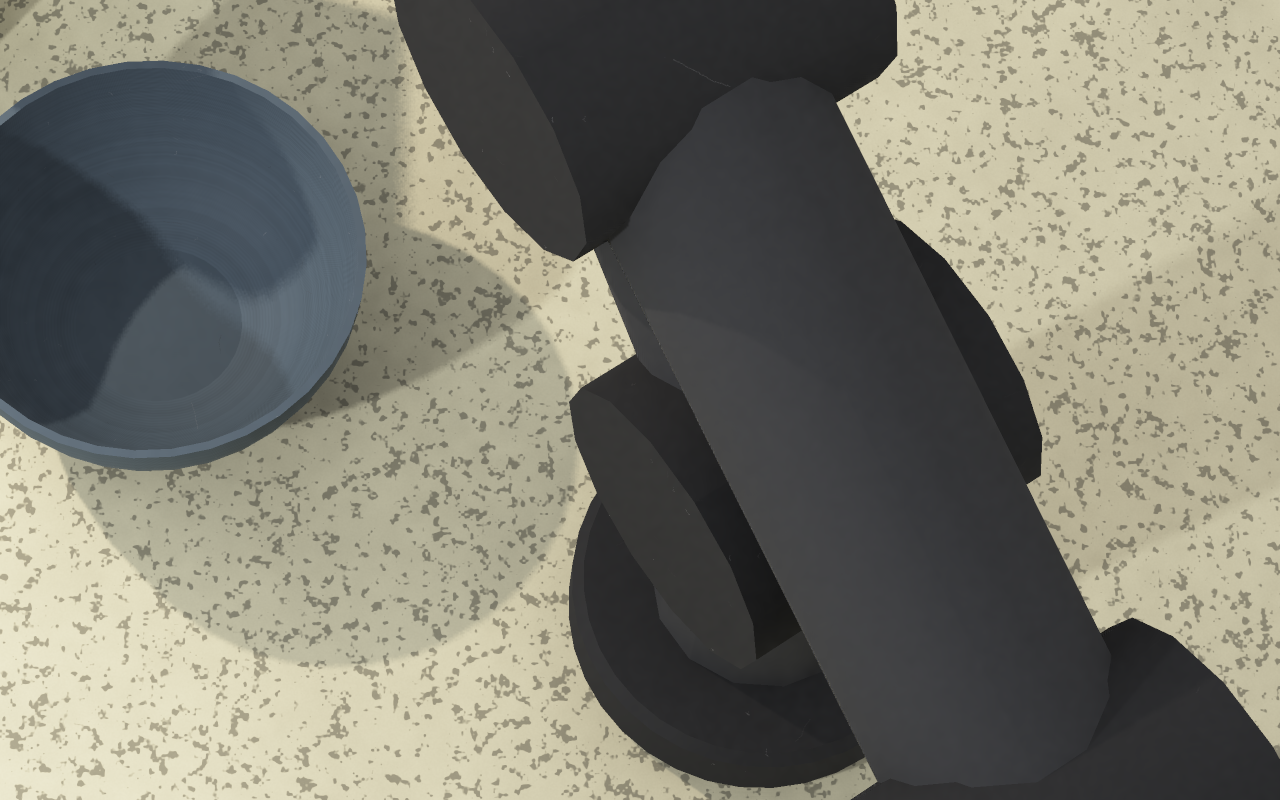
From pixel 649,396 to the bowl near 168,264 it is 31 centimetres.
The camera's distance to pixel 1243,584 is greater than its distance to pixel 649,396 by 23 centimetres.
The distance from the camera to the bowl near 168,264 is 138 centimetres.
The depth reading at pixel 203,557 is 134 centimetres.
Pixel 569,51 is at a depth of 104 centimetres.
